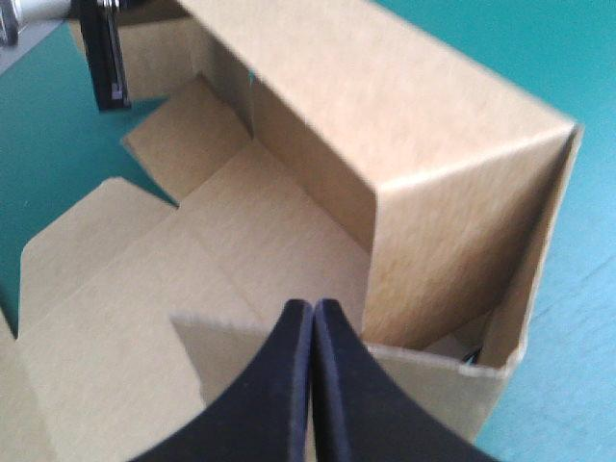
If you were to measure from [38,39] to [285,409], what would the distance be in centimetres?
85.1

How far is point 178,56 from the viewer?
539mm

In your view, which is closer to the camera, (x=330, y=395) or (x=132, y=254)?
(x=330, y=395)

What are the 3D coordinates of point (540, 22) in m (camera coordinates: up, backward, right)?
(0.169, -0.437, 0.212)

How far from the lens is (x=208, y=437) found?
6.3 centimetres

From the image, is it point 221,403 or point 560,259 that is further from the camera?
point 560,259

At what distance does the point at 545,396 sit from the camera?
1.000 ft

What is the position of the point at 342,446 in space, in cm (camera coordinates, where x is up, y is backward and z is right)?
(-3.1, -6.2, 0.5)

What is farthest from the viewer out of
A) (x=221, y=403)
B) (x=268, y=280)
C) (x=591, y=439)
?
(x=268, y=280)

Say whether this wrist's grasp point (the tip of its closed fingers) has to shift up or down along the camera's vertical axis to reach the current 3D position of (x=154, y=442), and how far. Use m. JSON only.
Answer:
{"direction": "down", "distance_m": 0.146}

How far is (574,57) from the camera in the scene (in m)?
0.405

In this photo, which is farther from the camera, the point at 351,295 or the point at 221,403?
the point at 351,295

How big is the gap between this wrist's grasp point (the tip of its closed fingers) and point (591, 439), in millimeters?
262

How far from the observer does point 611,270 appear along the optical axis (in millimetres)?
326

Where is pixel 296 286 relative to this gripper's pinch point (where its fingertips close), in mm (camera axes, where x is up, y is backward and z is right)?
(-32, -272, -10)

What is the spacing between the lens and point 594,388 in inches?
11.82

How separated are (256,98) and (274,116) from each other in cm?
3.0

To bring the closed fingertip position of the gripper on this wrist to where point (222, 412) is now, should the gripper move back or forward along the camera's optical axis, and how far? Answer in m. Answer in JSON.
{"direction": "back", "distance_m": 0.051}

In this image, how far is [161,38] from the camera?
51.7cm

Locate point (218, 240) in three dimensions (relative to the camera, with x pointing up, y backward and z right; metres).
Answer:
(-0.029, -0.439, -0.081)

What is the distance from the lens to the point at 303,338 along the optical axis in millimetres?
97

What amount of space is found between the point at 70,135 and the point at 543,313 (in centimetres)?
55.4

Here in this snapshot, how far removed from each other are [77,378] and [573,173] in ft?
1.428

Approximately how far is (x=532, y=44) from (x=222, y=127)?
29.6cm

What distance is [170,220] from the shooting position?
1.528 feet

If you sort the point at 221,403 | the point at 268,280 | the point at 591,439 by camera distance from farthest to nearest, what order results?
the point at 268,280
the point at 591,439
the point at 221,403

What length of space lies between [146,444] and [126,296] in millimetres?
128
